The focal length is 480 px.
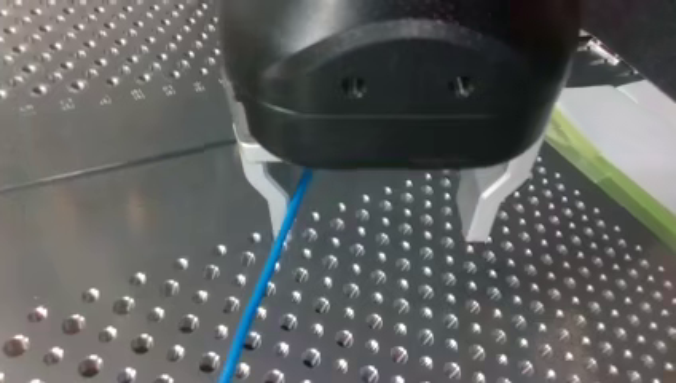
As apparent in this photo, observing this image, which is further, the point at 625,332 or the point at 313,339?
the point at 625,332

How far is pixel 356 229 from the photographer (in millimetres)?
283

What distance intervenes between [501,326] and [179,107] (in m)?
0.23

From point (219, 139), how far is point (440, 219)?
0.15 meters

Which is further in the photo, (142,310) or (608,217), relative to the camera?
(608,217)

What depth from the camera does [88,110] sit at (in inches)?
10.93

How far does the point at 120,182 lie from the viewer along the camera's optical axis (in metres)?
0.25

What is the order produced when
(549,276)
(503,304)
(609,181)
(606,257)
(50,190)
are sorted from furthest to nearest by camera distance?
(609,181) > (606,257) > (549,276) > (503,304) > (50,190)

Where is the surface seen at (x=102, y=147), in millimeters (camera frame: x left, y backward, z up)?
(130, -263, 32)

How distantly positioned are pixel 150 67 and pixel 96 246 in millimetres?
148

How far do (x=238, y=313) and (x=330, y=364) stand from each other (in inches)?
1.90

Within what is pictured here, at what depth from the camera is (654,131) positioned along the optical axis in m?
0.52

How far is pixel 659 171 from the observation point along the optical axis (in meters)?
0.45

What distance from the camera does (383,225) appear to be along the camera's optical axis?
0.958 feet

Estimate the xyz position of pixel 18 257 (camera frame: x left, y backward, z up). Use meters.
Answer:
(0.139, -0.208, -0.022)

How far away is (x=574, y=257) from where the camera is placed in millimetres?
330

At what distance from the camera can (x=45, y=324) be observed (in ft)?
0.64
